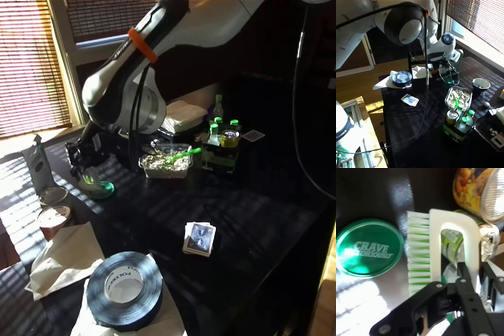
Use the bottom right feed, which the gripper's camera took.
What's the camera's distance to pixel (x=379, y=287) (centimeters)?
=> Its depth is about 28.9 centimeters.
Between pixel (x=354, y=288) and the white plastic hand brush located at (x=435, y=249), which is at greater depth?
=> Probably pixel (x=354, y=288).
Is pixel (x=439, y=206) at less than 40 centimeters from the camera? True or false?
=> true
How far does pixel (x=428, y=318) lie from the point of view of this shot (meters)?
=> It's about 0.111 meters away.
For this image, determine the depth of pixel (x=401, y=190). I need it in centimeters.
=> I'd say 22.0 centimeters.
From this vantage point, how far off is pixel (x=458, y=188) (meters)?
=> 0.238 meters from the camera.
